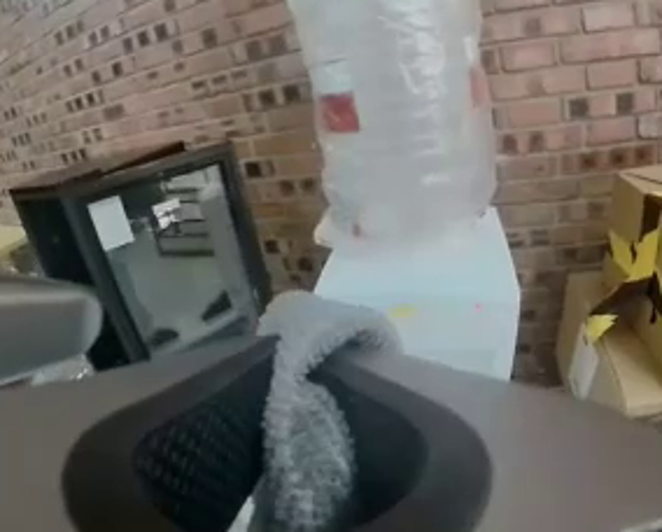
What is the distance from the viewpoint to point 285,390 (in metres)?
0.095

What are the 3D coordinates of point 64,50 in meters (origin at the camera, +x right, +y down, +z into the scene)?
(-0.885, -0.662, 0.809)

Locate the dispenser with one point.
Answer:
(437,274)

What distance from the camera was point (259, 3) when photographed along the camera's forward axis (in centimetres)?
61.9

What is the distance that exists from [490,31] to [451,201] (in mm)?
387

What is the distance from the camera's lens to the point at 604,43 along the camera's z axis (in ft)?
1.687

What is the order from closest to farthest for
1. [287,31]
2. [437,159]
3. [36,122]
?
[437,159] < [287,31] < [36,122]

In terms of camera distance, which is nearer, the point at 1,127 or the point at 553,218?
the point at 553,218

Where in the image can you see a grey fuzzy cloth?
(306, 446)

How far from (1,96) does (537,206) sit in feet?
6.520

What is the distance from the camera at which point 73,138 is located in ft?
3.283

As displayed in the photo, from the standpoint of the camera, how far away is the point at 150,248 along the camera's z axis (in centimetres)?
70.8

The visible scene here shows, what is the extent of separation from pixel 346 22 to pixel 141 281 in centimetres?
66.0

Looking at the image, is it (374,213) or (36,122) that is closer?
(374,213)

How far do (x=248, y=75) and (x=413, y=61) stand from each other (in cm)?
51.0

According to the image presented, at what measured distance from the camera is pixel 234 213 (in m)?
0.781

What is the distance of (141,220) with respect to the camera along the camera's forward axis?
670 mm

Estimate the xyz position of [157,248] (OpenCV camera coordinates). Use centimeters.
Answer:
(-37.6, -2.5, 72.0)

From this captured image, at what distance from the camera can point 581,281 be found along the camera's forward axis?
0.640m
